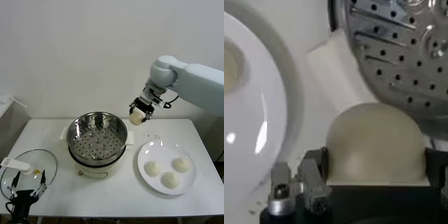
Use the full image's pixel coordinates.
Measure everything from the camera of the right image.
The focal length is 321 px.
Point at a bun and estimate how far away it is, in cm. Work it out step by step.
Pixel: (375, 143)
Endpoints: (326, 143), (426, 143)
Size in pixels = 426 - 326 = 100 px
True size ≈ 7.1 cm
Depth = focal length × true size / size in pixels = 321 × 7.1 / 100 = 22.8 cm
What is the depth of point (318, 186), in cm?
15.8
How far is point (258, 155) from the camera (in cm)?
48.9
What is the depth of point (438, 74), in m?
0.403
